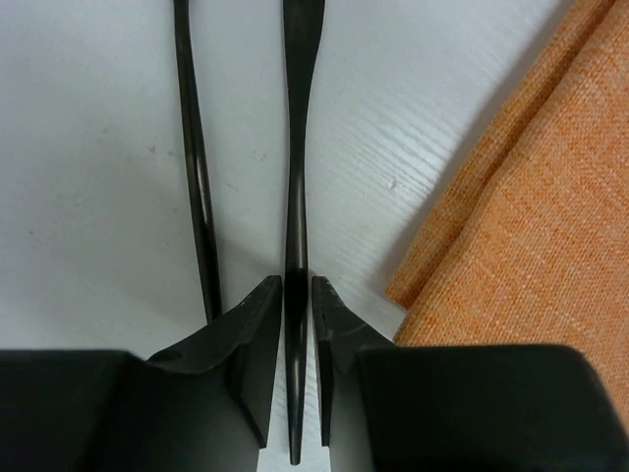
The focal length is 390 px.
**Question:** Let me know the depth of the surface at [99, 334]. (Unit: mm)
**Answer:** 149 mm

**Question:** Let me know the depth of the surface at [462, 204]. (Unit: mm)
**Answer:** 138 mm

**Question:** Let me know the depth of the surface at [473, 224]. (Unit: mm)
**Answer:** 130 mm

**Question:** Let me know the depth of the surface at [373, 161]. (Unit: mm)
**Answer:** 146 mm

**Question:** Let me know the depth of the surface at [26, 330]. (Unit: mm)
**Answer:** 146 mm

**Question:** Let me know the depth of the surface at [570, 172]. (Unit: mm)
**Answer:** 136 mm

